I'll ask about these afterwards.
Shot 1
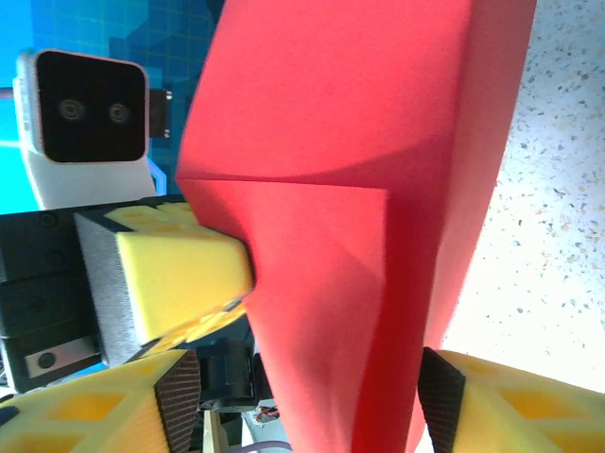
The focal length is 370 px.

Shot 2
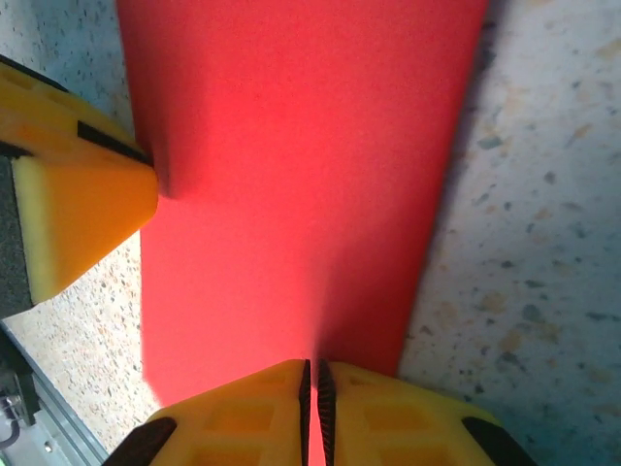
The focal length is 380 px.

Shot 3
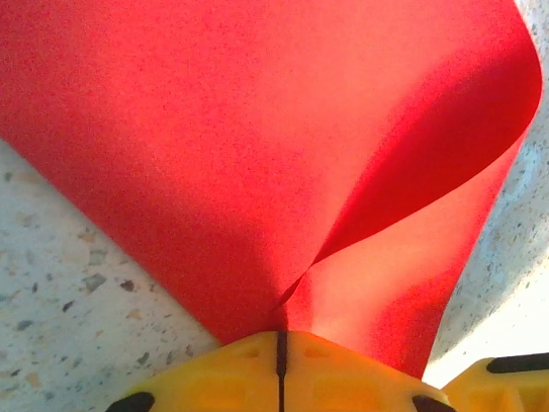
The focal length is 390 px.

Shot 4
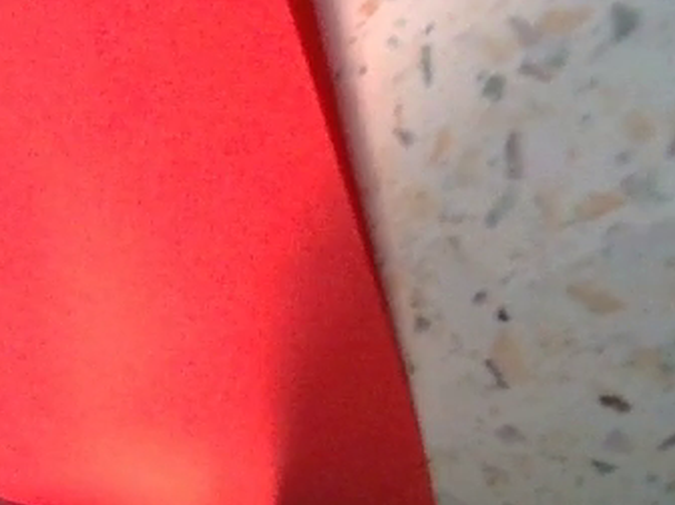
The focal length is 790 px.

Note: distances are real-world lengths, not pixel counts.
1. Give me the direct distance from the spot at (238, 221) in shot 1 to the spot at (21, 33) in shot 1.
716 mm.
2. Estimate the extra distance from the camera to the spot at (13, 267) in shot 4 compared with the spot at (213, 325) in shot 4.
24 mm.
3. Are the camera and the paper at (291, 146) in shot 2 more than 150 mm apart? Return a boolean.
False
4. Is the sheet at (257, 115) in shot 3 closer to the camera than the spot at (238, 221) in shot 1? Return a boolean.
True
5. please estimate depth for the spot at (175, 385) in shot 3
65 mm.
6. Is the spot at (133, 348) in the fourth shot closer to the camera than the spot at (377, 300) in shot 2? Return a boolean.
False
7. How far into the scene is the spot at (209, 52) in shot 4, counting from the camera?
78 mm.
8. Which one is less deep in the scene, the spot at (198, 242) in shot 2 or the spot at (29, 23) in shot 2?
The spot at (198, 242) in shot 2.
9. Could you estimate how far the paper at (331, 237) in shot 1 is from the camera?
94 mm.
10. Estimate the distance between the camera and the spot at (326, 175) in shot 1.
92 mm.
